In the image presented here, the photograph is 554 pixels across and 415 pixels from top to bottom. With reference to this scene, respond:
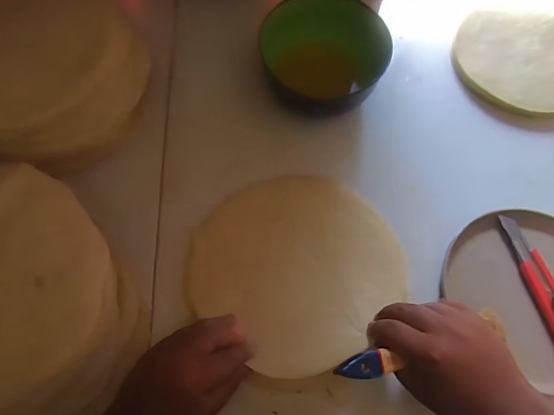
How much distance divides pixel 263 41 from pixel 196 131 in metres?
0.134

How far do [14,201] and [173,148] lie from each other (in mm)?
195

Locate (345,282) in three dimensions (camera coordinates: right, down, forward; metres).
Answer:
(0.072, 0.080, 0.448)

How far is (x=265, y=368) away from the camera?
0.393 m

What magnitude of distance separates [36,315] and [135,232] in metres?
0.139

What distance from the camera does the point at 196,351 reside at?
0.367m

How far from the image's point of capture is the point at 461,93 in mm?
559

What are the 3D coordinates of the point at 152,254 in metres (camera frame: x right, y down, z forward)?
(-0.139, 0.052, 0.460)

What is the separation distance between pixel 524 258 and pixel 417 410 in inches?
7.97

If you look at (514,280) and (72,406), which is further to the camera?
(514,280)

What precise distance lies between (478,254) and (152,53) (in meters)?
0.471

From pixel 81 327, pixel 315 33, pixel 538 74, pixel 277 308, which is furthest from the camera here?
pixel 538 74

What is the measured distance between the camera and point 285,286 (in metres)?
0.444

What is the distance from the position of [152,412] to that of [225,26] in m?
0.481

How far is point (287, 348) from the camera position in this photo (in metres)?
0.411

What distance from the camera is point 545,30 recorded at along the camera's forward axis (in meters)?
0.601

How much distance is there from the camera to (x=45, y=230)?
36.2 centimetres

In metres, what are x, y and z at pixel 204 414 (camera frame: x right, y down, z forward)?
(-0.063, 0.181, 0.363)

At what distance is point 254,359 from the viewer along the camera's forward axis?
1.305 ft

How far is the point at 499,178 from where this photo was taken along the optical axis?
52.0cm

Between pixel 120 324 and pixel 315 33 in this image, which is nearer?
pixel 120 324

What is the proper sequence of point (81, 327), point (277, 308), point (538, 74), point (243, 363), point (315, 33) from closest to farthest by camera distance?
1. point (81, 327)
2. point (243, 363)
3. point (277, 308)
4. point (315, 33)
5. point (538, 74)

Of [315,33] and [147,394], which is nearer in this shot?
[147,394]
